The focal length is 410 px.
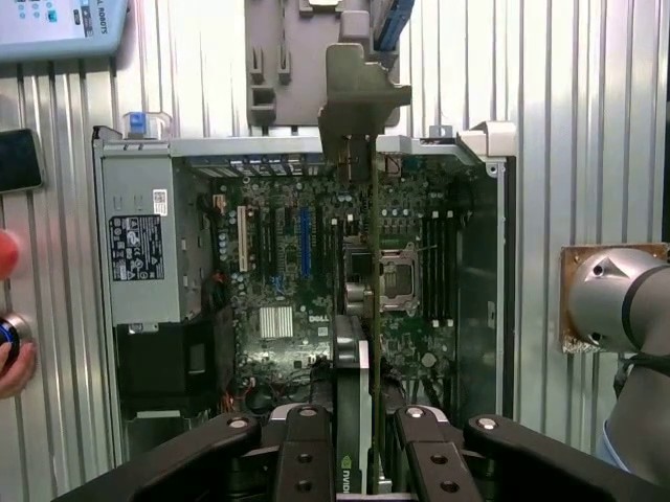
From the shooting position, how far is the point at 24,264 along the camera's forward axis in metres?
0.558

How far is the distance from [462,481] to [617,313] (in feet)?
1.836

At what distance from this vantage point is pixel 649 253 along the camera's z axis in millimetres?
574

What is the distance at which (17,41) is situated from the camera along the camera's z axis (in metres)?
0.507

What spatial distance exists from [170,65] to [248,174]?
0.190 m

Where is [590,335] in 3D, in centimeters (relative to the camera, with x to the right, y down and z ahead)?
(36.2, 11.2, 57.6)

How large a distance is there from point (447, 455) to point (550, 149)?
0.614 m

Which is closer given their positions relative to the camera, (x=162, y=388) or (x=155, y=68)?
(x=162, y=388)

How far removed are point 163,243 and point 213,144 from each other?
10.8 cm

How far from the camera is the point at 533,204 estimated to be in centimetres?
59.5

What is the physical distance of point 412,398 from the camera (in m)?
0.591

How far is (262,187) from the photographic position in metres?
0.549

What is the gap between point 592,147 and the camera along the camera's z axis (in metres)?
0.594

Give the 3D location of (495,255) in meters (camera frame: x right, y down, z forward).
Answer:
(0.167, 0.000, 0.426)

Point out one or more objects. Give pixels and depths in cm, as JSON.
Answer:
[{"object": "gpu", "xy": [353, 397], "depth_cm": 12.7}, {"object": "gray holder", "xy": [292, 52], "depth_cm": 55.1}, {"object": "processor socket", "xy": [396, 277], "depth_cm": 56.4}, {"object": "open computer case", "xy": [487, 261], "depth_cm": 46.1}, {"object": "motherboard", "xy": [276, 273], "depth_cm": 55.6}]

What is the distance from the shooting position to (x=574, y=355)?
0.619m

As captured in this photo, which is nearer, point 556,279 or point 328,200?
point 328,200

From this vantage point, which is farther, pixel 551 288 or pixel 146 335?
pixel 551 288
